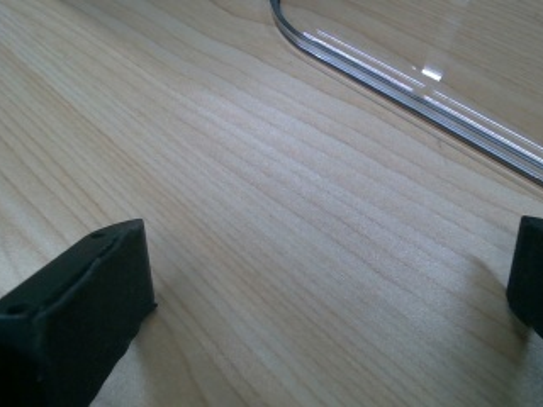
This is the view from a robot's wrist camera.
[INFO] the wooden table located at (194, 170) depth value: 11.6 cm
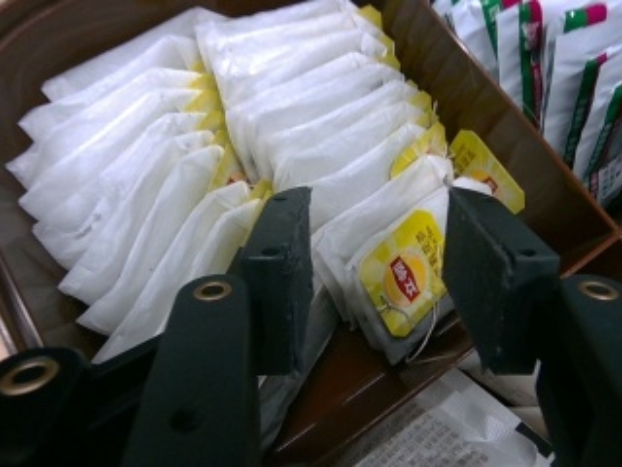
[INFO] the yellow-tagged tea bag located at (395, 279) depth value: 11.9 cm
